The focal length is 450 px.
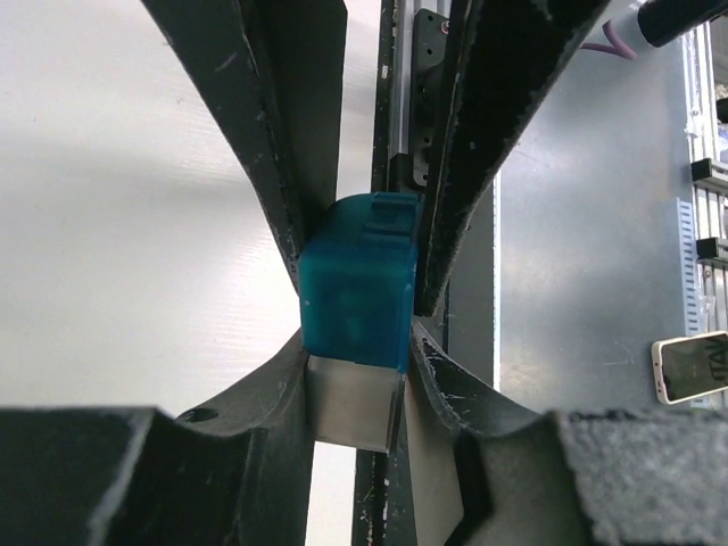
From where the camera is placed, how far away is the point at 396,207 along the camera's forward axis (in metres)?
0.110

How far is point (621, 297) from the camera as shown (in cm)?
56.3

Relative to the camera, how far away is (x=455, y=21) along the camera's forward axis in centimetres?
6.0

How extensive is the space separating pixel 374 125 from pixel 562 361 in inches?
13.13

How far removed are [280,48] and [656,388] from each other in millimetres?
653

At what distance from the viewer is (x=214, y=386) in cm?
34.6

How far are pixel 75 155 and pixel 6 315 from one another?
0.122 meters

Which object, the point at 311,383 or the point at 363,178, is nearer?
the point at 311,383

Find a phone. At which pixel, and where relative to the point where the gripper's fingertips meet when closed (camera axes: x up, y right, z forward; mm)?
[694, 366], offset (-103, 439, 440)

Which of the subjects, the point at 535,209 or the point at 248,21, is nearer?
the point at 248,21

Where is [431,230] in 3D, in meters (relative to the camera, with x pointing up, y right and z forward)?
(0.009, 0.013, 0.089)

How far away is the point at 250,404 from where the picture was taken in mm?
80

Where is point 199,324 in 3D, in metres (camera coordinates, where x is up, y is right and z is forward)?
(-0.038, -0.132, 0.347)

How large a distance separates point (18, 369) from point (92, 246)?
9.4 centimetres

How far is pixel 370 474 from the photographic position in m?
0.396

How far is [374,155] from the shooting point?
440 millimetres

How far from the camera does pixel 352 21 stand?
1.454ft

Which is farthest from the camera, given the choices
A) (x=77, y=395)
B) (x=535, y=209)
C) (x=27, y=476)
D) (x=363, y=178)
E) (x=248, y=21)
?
(x=535, y=209)
